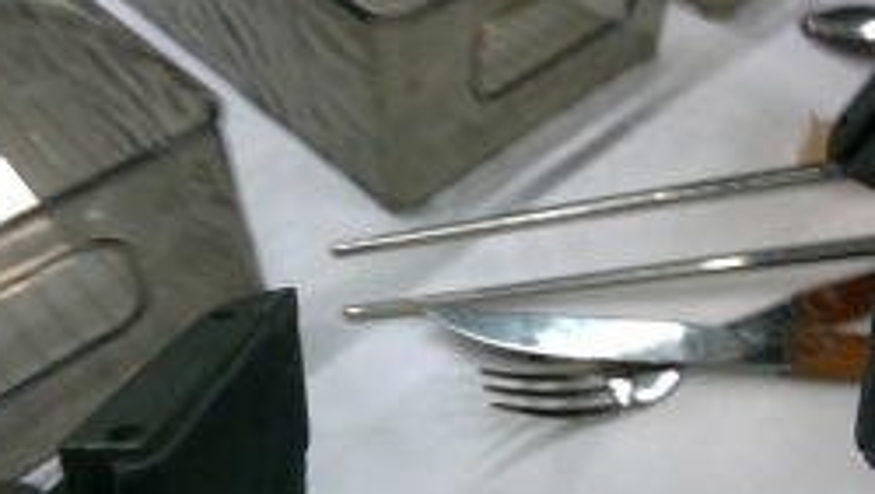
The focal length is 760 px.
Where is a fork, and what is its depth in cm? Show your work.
Pixel: (572, 390)
Endpoints: (488, 390), (670, 390)
Apparent size = 670 - 488 = 182 px
True size: about 5.3 cm
Distance from the camera = focal length * true size / apparent size = 760 * 5.3 / 182 = 22.1 cm
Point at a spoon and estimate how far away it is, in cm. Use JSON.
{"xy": [862, 29], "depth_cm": 34.0}
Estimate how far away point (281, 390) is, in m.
0.09
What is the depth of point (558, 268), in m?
0.25
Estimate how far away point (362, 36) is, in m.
0.21
